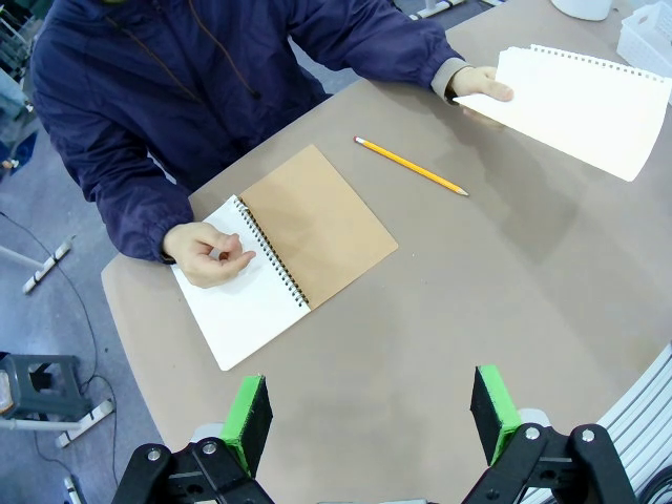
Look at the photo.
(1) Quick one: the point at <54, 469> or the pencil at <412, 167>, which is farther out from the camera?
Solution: the point at <54, 469>
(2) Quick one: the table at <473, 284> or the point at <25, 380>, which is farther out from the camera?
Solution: the point at <25, 380>
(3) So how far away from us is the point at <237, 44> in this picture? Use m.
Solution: ~0.489 m
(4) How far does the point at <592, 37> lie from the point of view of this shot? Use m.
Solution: ~0.499 m
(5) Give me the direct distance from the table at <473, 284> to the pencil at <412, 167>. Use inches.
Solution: ~6.9 in
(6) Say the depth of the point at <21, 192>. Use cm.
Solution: ~214.4 cm
